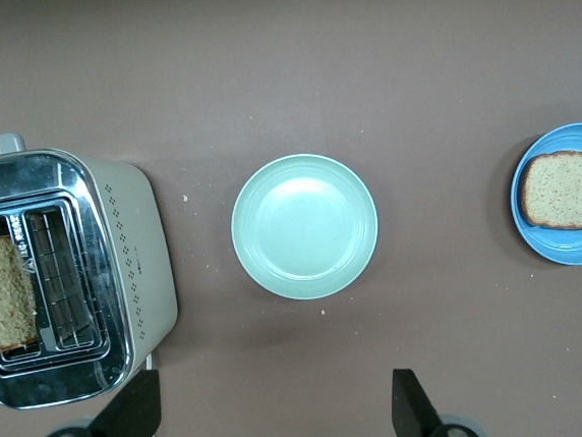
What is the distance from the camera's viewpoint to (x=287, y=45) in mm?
542

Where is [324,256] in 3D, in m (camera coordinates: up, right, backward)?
(-0.053, 0.047, -0.553)

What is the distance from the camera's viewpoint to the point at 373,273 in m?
0.563

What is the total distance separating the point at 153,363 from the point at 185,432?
11.6 cm

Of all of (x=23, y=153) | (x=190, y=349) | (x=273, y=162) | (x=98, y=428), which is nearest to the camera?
(x=98, y=428)

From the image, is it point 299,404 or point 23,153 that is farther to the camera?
point 299,404

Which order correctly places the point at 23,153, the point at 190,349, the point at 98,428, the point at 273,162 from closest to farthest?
the point at 98,428
the point at 23,153
the point at 273,162
the point at 190,349

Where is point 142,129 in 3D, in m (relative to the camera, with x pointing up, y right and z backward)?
(0.122, -0.203, -0.549)

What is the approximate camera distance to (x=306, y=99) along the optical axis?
1.794 ft

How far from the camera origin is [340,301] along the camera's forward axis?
565 millimetres

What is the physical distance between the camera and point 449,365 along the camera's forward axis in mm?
571

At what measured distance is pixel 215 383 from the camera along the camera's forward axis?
0.572 meters

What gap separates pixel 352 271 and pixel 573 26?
45.8 centimetres

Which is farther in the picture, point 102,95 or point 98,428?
point 102,95

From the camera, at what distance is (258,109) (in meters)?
0.548

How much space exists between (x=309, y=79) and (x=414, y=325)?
380 mm

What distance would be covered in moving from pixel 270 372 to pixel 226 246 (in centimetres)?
19.6

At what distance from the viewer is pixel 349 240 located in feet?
1.803

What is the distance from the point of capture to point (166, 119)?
54.8 cm

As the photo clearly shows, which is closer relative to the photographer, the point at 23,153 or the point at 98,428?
the point at 98,428

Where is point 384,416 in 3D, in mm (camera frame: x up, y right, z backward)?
(-295, 139, -575)

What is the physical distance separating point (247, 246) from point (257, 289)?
6.7cm

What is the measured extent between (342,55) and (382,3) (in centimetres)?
8.8
